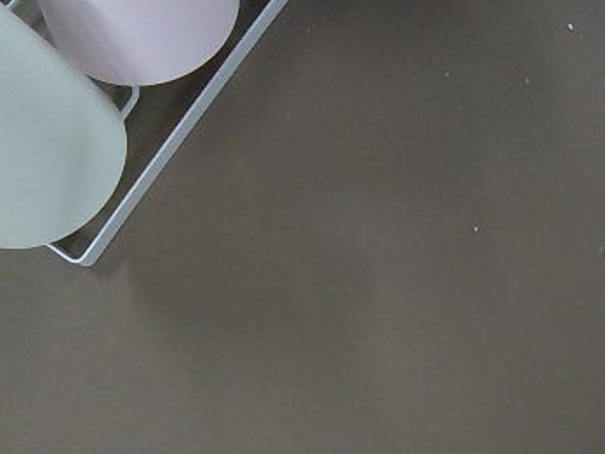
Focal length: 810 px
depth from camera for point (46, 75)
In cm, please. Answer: Maybe 27.7 cm.
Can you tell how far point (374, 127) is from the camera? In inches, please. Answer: Depth: 15.6 in.
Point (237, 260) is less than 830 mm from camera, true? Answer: Yes.
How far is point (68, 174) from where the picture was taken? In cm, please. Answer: Around 29.4 cm.
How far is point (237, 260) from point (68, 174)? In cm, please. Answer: The distance is about 11.5 cm.
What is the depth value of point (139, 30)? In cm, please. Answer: Roughly 29.8 cm.
